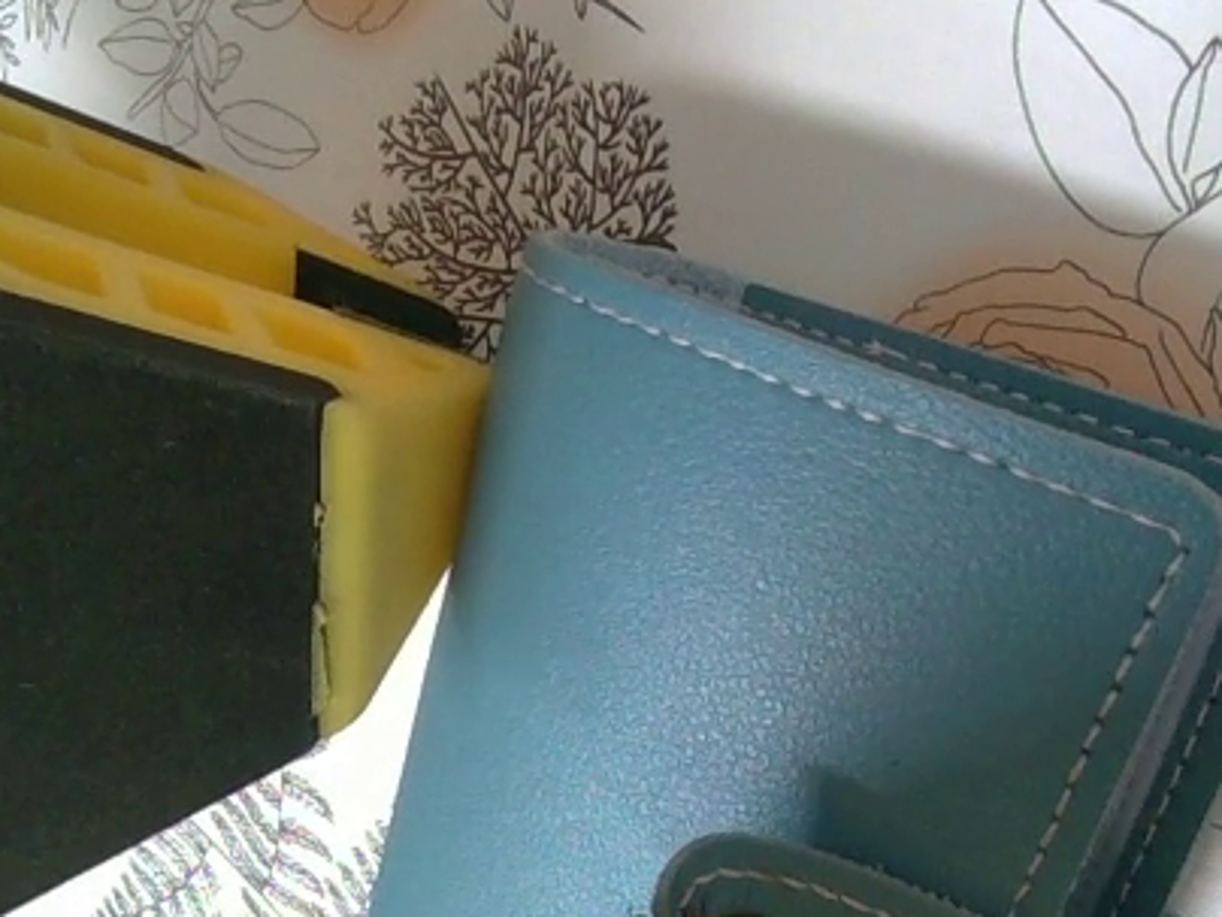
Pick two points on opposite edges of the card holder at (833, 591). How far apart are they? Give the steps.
Actual span ≈ 7.0 cm
Edges: (441, 635), (1202, 809)
Apparent span = √((1202 − 441)² + (809 − 635)²) = 781 px
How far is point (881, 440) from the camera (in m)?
0.09
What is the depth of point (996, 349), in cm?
11.1
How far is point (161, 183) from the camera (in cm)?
12.8
